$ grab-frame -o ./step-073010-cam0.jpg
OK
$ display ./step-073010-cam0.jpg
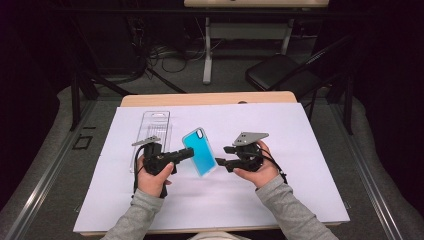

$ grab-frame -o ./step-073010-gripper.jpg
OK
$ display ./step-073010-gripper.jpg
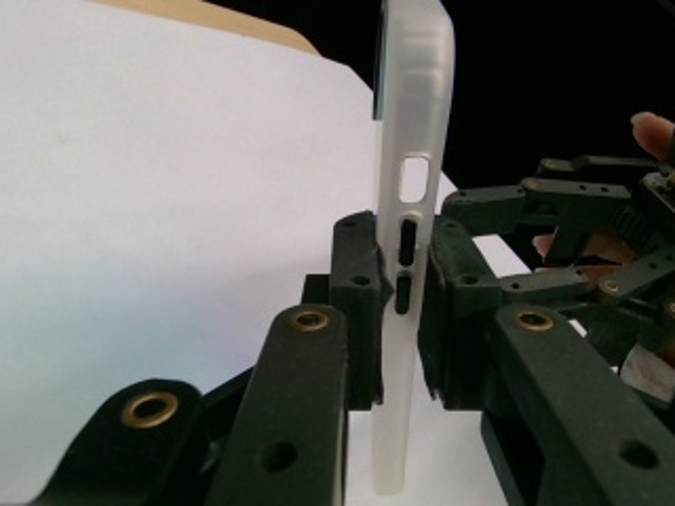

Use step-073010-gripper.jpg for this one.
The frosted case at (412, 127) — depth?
About 0.081 meters
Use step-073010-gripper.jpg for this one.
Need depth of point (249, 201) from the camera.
About 0.310 meters
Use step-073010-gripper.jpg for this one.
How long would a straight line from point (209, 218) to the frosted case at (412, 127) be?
About 0.218 meters
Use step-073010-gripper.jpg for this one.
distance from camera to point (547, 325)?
About 0.072 meters
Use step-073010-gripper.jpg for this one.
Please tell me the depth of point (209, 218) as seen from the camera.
About 0.279 meters
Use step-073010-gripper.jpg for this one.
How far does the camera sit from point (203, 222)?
About 0.274 meters
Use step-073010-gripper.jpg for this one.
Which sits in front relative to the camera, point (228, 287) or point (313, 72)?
Point (228, 287)
